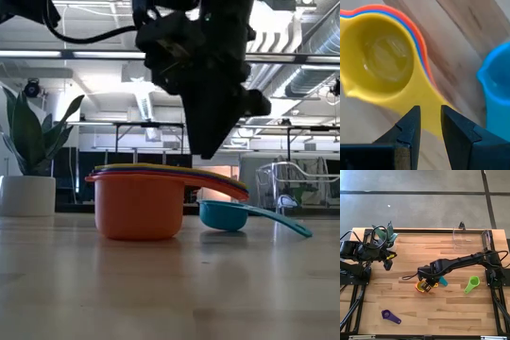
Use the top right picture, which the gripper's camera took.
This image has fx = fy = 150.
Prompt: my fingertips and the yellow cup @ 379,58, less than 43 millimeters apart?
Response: No

